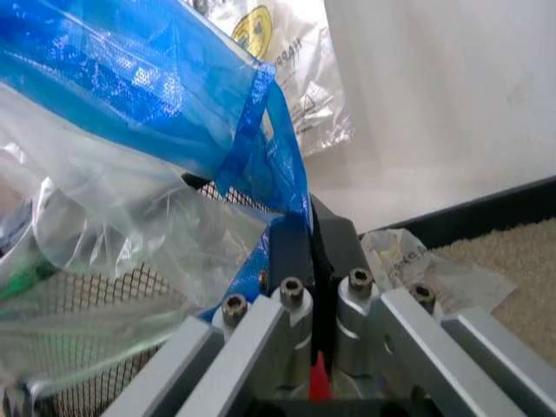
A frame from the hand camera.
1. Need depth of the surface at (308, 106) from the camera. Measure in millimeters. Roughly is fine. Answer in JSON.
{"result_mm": 389}
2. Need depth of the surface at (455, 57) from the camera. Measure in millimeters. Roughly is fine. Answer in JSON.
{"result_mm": 412}
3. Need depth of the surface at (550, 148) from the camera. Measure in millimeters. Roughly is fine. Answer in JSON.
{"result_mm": 404}
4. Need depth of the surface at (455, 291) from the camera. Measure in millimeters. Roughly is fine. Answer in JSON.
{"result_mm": 389}
